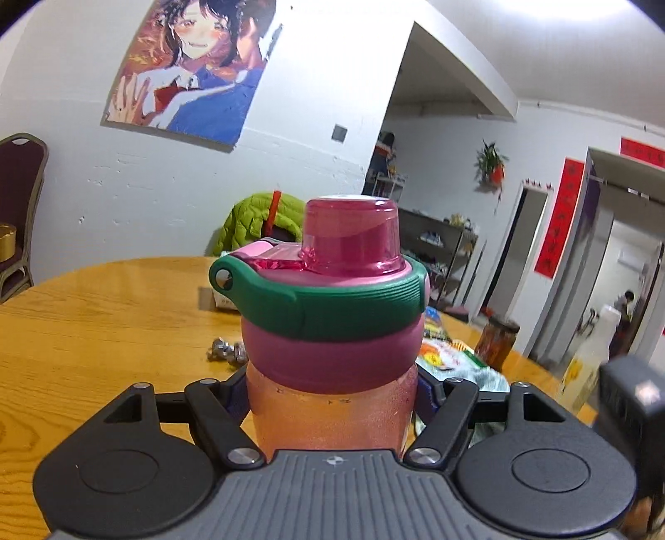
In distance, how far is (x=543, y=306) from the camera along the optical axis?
2.170 m

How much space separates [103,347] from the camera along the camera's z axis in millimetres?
240

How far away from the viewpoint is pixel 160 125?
1130mm

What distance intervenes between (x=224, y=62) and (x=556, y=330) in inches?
140.14

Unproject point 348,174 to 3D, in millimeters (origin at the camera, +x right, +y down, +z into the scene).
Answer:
(87, -722, 1770)

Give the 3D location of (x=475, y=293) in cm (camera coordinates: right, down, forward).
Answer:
(132.8, -0.8, 267.4)

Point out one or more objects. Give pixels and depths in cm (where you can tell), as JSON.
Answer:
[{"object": "jar", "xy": [497, 341], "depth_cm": 51.8}, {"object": "green jacket", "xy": [258, 224], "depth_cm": 141.8}, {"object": "translucent pink water bottle", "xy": [333, 411]}]

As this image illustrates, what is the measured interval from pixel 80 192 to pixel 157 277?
1.186m

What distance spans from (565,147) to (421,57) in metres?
1.595

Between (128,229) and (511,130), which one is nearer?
(128,229)

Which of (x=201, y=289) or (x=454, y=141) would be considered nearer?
(x=201, y=289)

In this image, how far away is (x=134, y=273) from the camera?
42.9cm

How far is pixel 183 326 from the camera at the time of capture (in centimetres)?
33.7

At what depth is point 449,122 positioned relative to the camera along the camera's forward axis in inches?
114.37

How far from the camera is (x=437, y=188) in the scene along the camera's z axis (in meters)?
3.033

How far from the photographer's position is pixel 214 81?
1160 mm

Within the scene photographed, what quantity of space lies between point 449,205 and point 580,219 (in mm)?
1384

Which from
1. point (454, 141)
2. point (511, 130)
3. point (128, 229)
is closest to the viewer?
point (128, 229)
